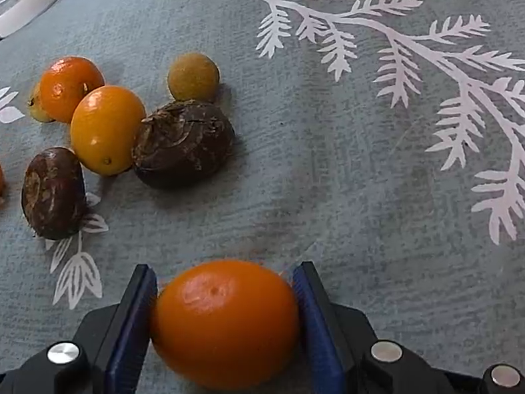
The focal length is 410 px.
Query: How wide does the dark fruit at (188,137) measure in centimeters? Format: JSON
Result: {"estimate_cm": 4.1}
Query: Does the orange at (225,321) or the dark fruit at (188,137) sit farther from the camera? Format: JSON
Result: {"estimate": "dark fruit"}
